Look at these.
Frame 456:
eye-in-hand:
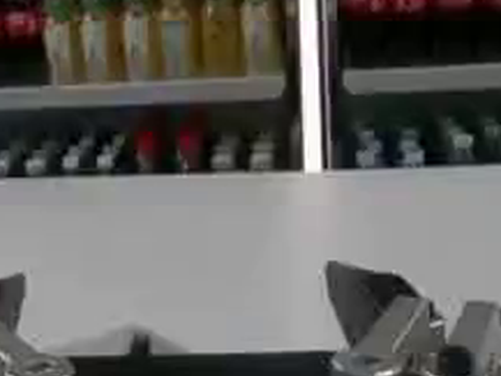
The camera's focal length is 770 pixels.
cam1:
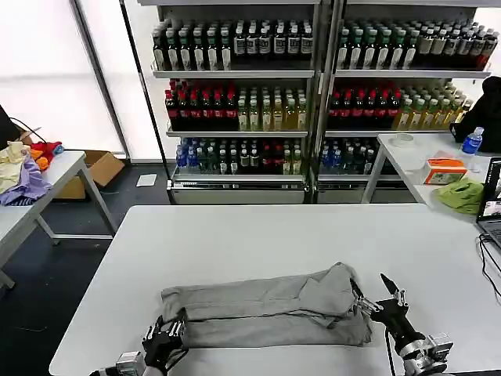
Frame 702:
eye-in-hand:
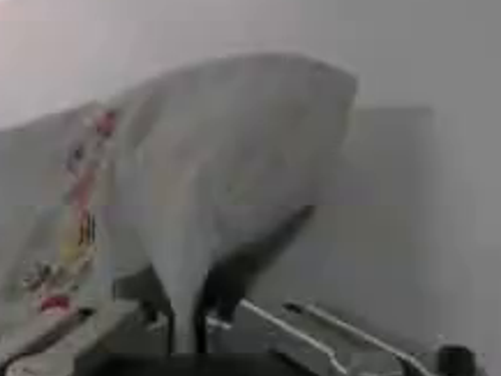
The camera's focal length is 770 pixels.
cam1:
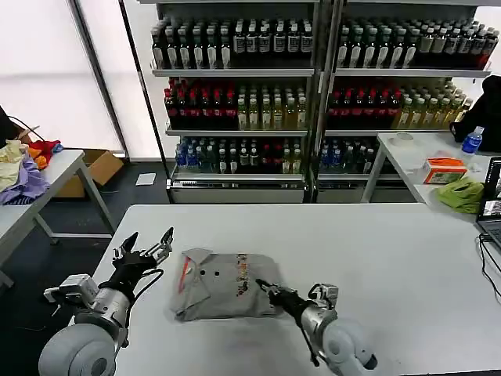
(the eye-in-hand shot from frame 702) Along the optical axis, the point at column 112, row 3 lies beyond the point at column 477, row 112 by 0.8 ft.
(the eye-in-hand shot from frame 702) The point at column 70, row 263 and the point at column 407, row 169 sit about 0.4 ft from each other.
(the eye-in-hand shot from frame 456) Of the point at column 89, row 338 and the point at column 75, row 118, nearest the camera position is the point at column 89, row 338.
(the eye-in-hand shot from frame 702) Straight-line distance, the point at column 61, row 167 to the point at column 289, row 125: 0.5 ft.
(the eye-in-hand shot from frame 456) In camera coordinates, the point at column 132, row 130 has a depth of 5.0 ft.
